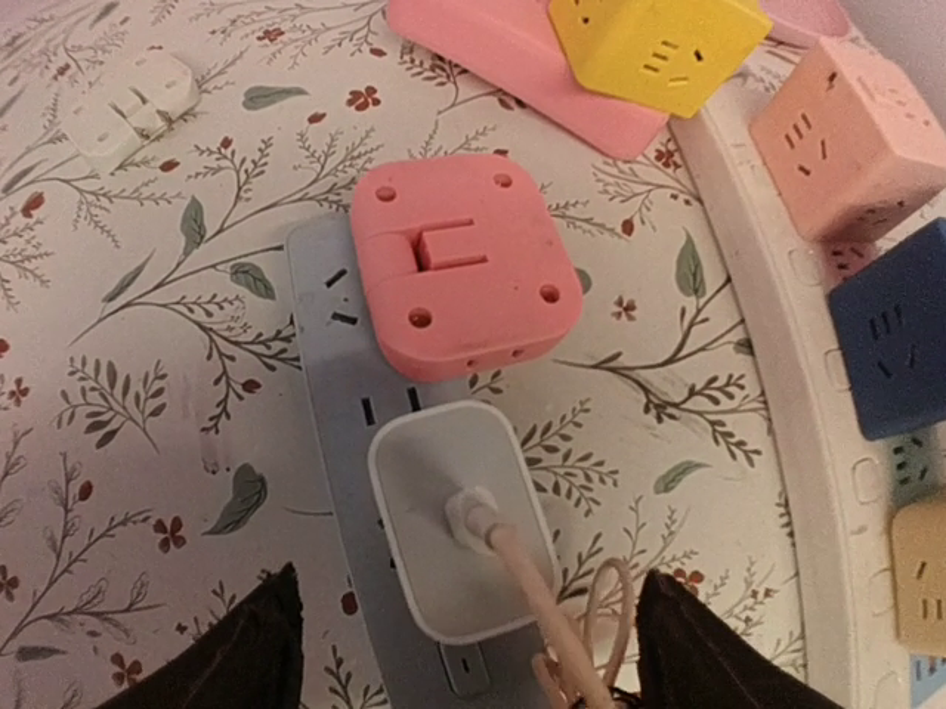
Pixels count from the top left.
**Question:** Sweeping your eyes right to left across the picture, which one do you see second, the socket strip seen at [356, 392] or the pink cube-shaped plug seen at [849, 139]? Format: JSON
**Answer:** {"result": "the socket strip"}

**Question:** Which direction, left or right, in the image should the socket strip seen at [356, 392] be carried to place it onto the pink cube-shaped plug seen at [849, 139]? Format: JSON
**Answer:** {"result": "right"}

